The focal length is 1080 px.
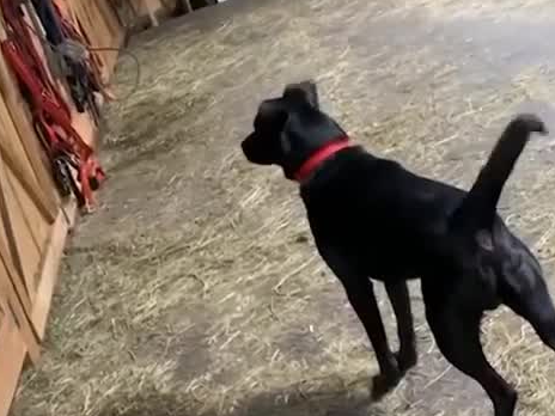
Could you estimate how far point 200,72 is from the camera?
6.17 m

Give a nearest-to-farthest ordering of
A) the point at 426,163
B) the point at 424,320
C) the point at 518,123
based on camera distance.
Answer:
1. the point at 518,123
2. the point at 424,320
3. the point at 426,163

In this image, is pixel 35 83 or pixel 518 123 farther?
pixel 35 83

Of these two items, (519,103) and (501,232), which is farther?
(519,103)

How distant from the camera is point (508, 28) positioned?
4842 mm

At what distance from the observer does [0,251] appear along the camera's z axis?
11.4 ft

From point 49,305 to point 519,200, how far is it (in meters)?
1.63

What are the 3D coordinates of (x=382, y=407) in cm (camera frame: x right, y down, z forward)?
(23, 44, 252)

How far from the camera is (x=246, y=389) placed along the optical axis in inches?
109

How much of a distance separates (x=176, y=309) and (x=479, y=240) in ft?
5.04

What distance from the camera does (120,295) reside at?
3.65 metres

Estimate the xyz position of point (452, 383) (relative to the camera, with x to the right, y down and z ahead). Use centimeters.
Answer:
(38, 39, 254)

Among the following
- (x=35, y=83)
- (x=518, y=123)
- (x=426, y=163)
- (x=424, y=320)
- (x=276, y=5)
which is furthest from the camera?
(x=276, y=5)

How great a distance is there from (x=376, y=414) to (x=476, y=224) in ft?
2.21

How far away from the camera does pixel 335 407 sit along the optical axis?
257 cm

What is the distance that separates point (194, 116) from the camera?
5315mm

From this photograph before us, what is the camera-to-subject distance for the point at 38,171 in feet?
14.3

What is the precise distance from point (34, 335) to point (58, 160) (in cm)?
126

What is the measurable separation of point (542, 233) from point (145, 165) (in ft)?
7.46

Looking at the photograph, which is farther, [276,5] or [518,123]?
[276,5]

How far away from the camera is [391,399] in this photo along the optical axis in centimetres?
254

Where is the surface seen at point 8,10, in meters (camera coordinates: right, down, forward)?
(-1.23, -0.91, 4.83)

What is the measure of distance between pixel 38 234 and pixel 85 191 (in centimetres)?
60
